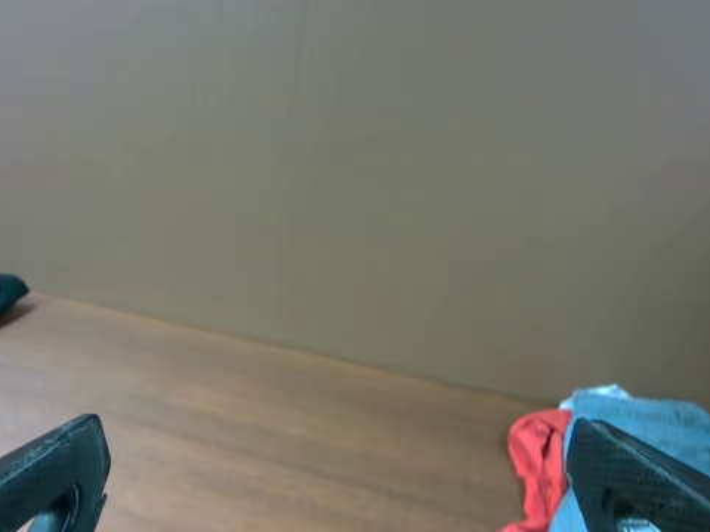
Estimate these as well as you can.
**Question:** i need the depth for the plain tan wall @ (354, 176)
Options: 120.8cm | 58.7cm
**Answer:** 58.7cm

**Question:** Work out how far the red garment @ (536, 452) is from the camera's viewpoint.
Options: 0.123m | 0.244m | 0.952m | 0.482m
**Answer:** 0.482m

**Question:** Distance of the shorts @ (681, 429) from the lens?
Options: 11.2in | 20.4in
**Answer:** 20.4in

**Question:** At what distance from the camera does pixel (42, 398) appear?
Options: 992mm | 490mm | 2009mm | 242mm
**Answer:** 490mm

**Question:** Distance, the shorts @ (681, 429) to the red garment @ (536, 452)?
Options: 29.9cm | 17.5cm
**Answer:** 17.5cm

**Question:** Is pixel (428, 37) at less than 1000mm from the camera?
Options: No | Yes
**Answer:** Yes

